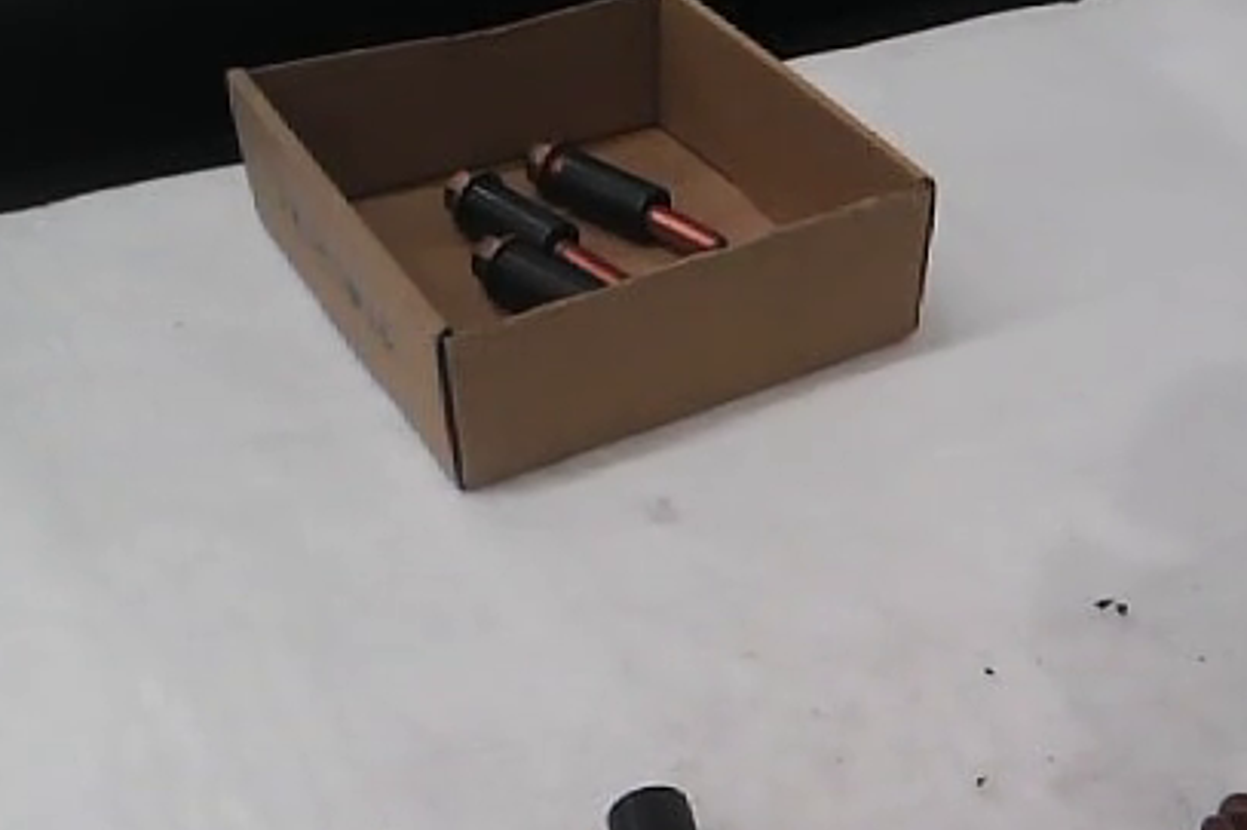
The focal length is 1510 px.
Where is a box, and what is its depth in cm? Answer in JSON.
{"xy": [687, 362], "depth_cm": 39.5}
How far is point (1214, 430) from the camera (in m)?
0.422
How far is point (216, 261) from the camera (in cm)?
44.1
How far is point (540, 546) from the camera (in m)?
0.370
